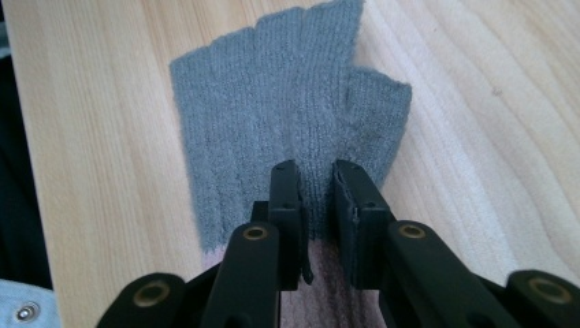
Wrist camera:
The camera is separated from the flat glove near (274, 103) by 10.4 cm.
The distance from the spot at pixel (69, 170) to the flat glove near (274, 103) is 12.5 cm.
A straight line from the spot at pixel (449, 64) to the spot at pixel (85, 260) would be 20.2 cm long.
